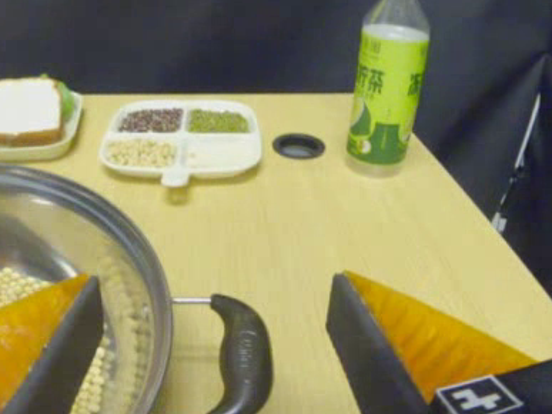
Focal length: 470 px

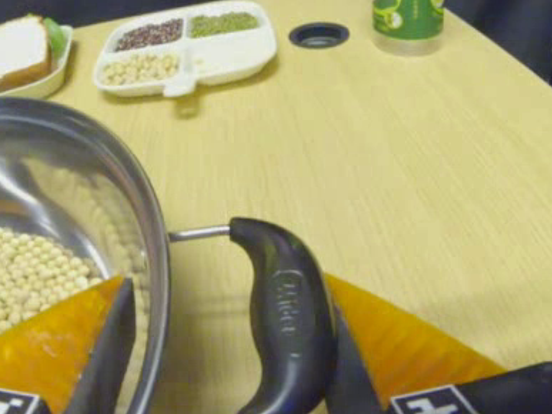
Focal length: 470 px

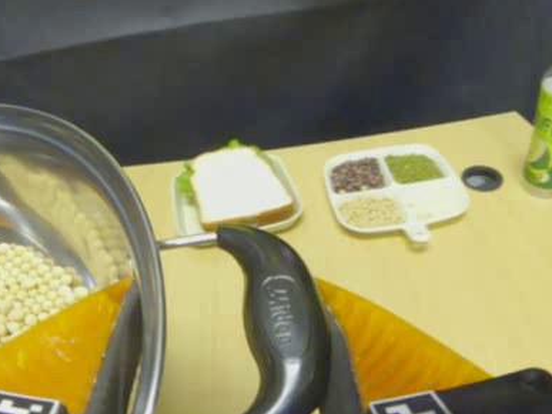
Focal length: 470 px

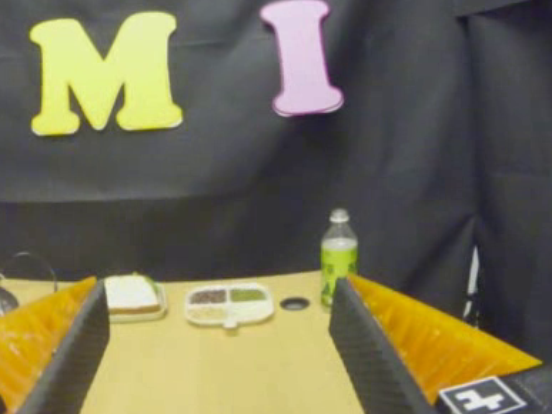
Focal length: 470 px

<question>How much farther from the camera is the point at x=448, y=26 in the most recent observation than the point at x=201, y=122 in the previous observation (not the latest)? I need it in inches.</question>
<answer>12.4 in</answer>
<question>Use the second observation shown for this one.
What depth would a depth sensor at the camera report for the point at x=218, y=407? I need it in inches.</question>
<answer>6.6 in</answer>
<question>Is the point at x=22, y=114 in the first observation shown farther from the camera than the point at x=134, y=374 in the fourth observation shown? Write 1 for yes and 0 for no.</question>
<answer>0</answer>
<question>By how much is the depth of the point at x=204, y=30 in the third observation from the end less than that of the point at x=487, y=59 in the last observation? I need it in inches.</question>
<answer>23.4 in</answer>
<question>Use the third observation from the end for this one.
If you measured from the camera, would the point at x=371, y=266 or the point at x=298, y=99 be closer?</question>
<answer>the point at x=371, y=266</answer>
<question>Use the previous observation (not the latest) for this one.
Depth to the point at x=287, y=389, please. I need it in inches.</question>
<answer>4.1 in</answer>
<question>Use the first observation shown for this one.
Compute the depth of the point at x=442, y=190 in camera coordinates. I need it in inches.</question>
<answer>16.6 in</answer>
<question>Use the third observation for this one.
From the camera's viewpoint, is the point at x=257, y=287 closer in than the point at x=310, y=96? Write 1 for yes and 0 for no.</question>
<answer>1</answer>
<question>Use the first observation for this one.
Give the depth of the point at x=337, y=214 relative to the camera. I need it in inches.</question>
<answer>15.3 in</answer>
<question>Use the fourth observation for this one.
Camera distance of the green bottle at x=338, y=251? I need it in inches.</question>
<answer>30.1 in</answer>
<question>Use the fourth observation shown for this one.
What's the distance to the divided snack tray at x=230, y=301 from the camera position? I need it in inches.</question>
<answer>32.9 in</answer>
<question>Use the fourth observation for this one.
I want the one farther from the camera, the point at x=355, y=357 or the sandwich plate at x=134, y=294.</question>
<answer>the sandwich plate at x=134, y=294</answer>
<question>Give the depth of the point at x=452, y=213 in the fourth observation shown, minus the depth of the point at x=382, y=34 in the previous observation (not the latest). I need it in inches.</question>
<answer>18.4 in</answer>
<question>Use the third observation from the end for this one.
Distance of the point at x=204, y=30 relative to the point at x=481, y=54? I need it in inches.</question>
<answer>10.0 in</answer>
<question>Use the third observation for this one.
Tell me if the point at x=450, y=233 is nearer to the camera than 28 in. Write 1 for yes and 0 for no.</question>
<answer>1</answer>
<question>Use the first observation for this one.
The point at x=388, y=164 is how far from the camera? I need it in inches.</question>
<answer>17.0 in</answer>
